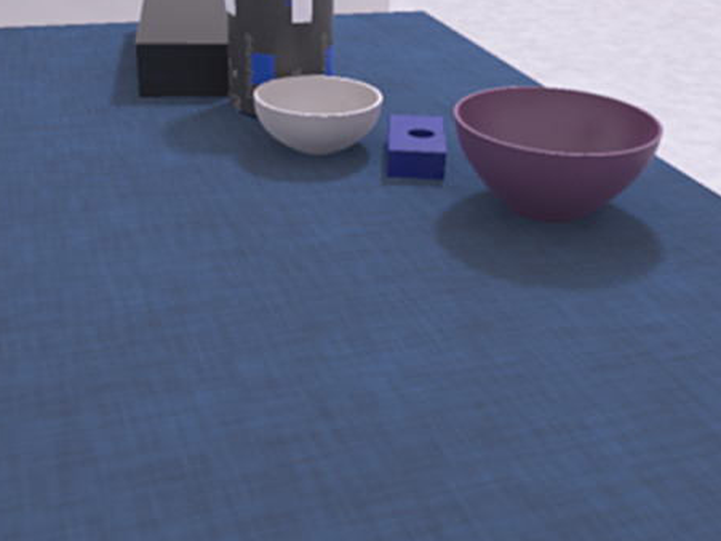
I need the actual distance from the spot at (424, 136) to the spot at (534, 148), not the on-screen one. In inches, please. Approx. 3.0 inches
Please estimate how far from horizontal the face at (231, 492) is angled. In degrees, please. Approx. 0 degrees
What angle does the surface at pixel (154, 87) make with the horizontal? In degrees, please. Approx. 89 degrees
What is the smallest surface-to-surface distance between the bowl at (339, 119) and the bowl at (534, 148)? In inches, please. Approx. 2.6 inches
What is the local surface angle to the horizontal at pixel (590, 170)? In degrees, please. Approx. 75 degrees
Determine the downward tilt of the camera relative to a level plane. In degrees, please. Approx. 27 degrees
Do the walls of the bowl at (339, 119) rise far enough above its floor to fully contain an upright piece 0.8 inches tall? Yes
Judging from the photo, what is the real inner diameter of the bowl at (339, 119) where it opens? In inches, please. Approx. 3.1 inches
